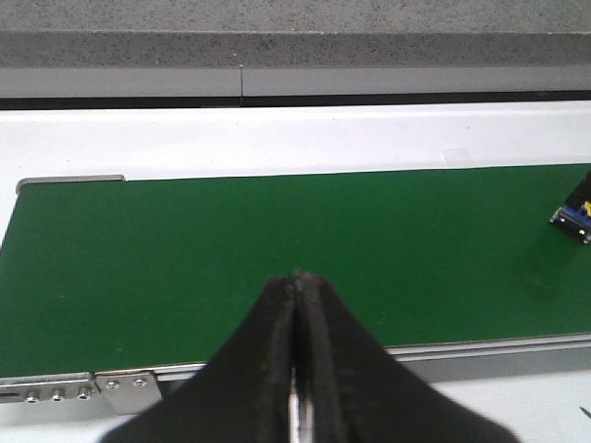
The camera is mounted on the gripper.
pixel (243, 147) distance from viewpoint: 50cm
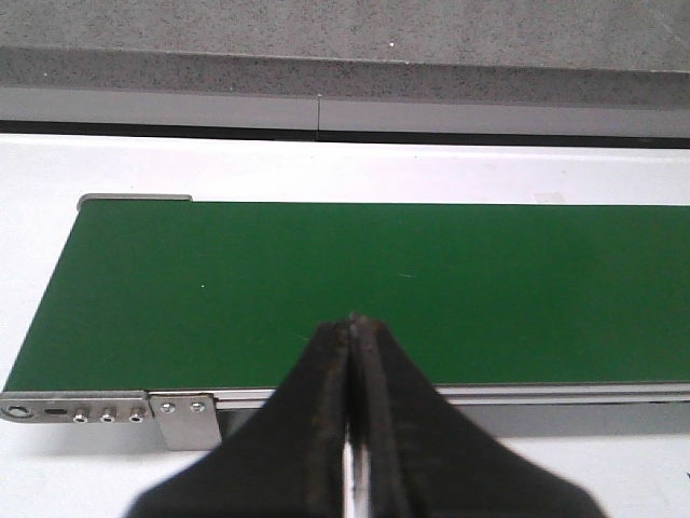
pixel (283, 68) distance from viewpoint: 49cm
